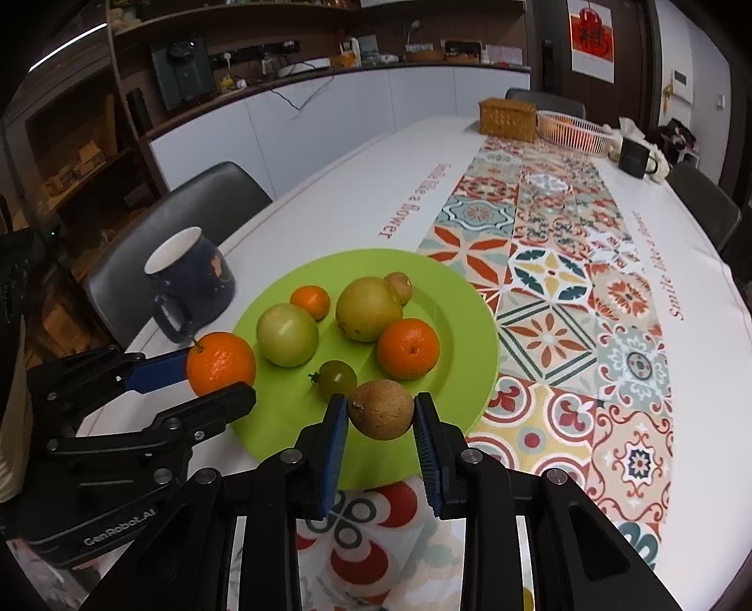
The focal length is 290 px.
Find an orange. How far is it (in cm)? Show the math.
Position in the image: (408, 348)
Opposite edges: (377, 348), (439, 348)
Apparent size = 439 - 377 = 62 px
True size ≈ 4.1 cm
Depth = focal length * true size / apparent size = 290 * 4.1 / 62 = 19.2 cm
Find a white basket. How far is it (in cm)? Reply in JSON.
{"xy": [565, 130], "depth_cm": 53.6}
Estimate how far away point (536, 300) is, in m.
0.243
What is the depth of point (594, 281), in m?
0.249
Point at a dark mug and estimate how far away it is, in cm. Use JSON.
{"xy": [191, 278], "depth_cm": 23.9}
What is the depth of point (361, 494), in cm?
16.1
